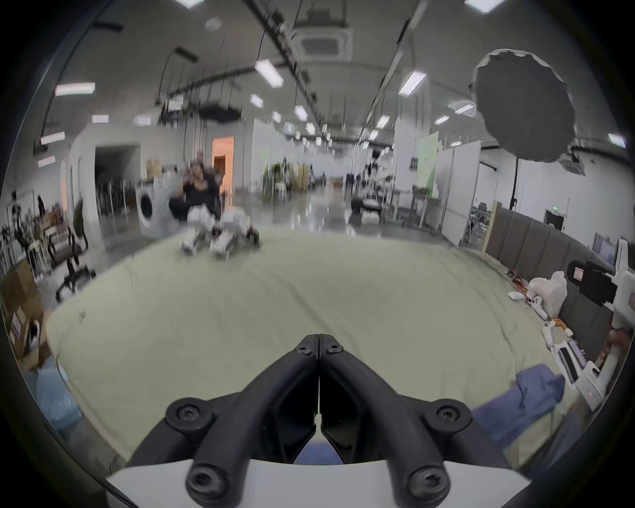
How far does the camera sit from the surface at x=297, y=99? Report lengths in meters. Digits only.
5.28
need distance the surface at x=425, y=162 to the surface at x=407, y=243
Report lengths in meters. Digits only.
3.78
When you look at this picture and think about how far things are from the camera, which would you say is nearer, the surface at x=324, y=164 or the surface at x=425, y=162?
surface at x=425, y=162
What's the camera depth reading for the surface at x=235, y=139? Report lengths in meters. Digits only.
5.66
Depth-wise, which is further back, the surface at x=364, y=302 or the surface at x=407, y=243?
surface at x=407, y=243
